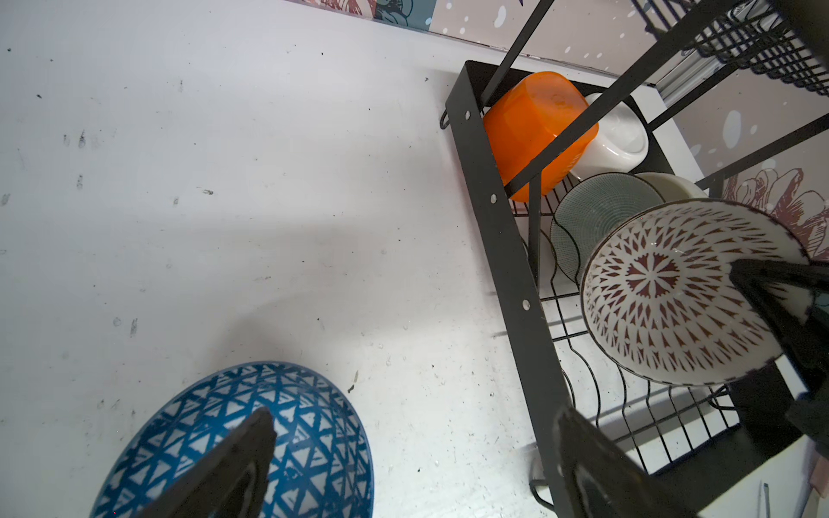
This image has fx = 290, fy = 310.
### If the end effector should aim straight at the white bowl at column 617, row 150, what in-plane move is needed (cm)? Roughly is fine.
For the TCP to aim directly at the white bowl at column 617, row 150, the required in-plane correction is 24 centimeters right and 4 centimeters up.

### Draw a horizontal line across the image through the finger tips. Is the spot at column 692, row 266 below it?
No.

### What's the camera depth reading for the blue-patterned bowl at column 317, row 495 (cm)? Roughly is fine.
From the lens, the blue-patterned bowl at column 317, row 495 is about 17 centimeters away.

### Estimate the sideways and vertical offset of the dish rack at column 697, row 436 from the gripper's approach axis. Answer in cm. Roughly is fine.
In the tool frame, pointing the fingers straight at the dish rack at column 697, row 436 calls for a shift of 31 centimeters right and 22 centimeters down.

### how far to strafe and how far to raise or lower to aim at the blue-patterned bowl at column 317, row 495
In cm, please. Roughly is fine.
To line the gripper up with the blue-patterned bowl at column 317, row 495, it should move 5 centimeters left and 11 centimeters down.

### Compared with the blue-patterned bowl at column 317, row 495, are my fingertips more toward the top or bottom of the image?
The fingertips are nearer the top of the image than the blue-patterned bowl at column 317, row 495.

